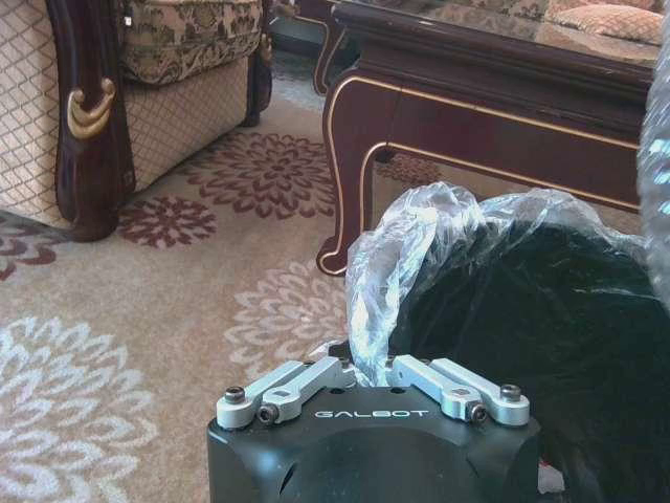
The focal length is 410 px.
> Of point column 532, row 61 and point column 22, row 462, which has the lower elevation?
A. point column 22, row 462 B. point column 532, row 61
A
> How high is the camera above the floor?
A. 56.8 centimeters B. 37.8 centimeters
A
